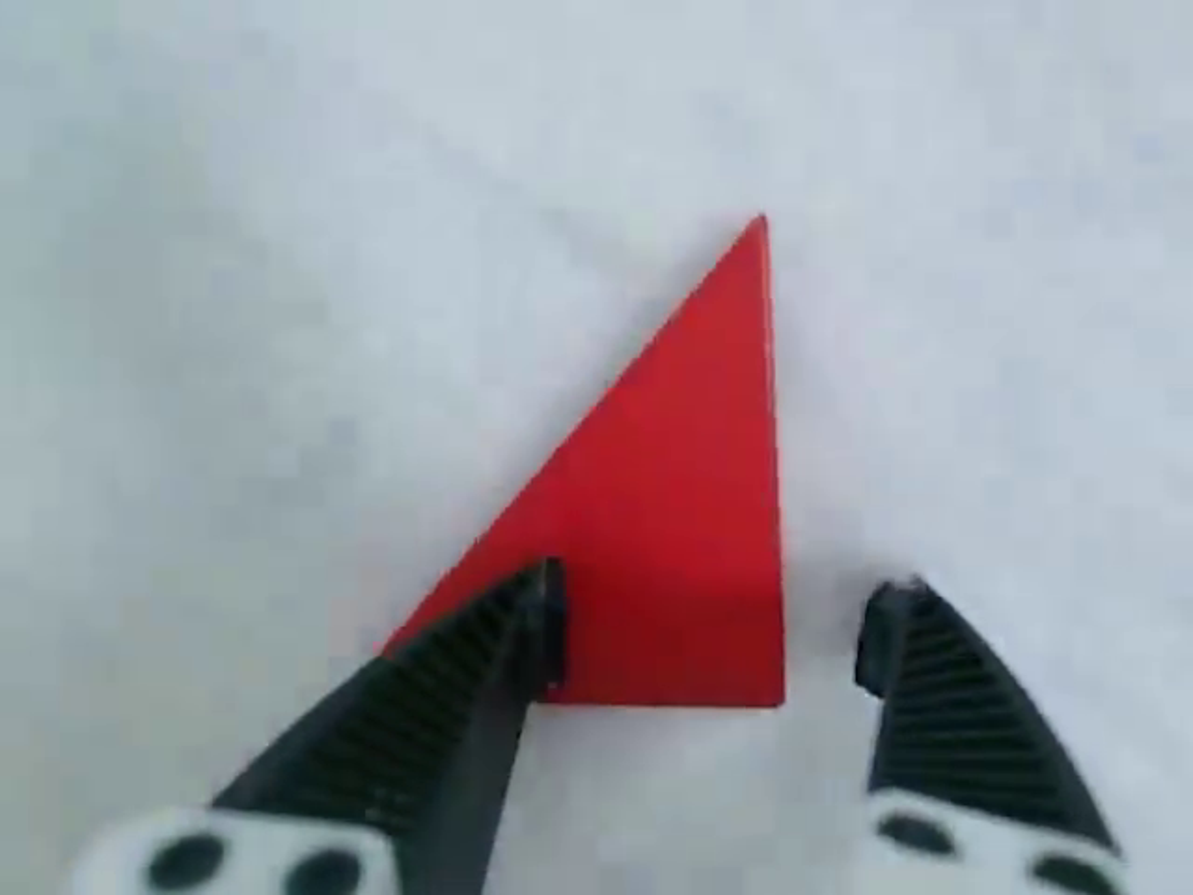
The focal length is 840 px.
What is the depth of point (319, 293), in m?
0.136
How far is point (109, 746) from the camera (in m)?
0.166
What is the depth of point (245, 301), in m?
0.139
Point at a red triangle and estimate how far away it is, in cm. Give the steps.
Position in the image: (657, 498)
Edges: (574, 432), (782, 613)
Size in the image = √((782 - 574)² + (613 - 432)²) = 276 px
Real size ≈ 4.2 cm
Depth = focal length · real size / size in the image = 840 · 4.2 / 276 = 12.8 cm
